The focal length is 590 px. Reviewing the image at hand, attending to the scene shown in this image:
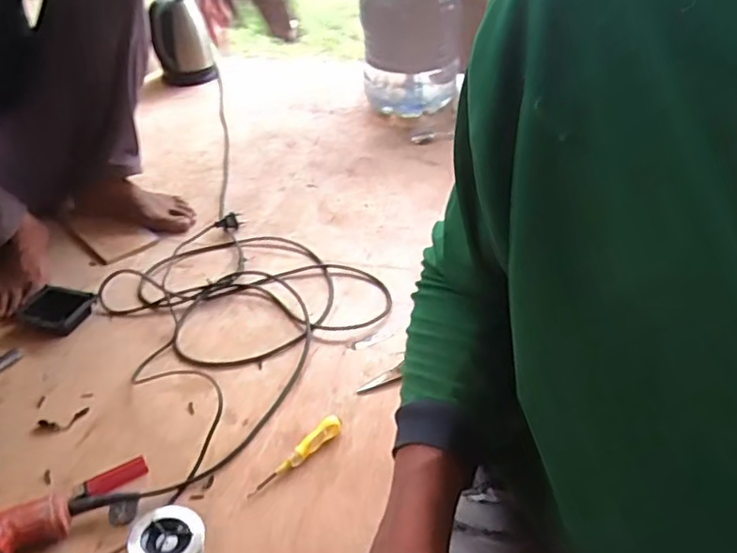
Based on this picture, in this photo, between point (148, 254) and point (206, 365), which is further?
point (148, 254)

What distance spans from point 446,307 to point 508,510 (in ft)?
0.57

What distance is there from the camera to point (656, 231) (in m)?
0.24

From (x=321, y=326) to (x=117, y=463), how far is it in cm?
32.4

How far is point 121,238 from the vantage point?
1080 millimetres

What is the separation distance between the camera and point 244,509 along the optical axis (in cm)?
64.6

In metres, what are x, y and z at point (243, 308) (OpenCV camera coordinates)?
(-0.199, 0.050, 0.940)

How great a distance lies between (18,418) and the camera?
753 mm

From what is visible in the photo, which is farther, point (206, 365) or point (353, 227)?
point (353, 227)

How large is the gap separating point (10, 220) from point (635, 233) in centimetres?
98.2

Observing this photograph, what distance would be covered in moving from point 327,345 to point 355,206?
1.307 ft

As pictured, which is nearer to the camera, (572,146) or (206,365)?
(572,146)

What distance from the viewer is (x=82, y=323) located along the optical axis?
2.959ft

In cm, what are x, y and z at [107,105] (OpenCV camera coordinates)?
(-50.5, -33.0, 114.9)

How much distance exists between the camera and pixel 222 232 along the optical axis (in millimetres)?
1100

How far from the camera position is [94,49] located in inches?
43.40

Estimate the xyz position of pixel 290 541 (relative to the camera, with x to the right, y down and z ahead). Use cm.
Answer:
(-8.2, 27.7, 62.2)

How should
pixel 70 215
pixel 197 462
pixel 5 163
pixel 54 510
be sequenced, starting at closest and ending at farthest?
pixel 54 510 → pixel 197 462 → pixel 5 163 → pixel 70 215

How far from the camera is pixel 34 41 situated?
1.03 m

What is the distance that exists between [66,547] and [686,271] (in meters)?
0.64

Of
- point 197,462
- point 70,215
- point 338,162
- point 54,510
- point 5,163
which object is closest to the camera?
point 54,510

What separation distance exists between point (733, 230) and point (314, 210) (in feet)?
3.23

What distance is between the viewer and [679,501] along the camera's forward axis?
0.31 metres
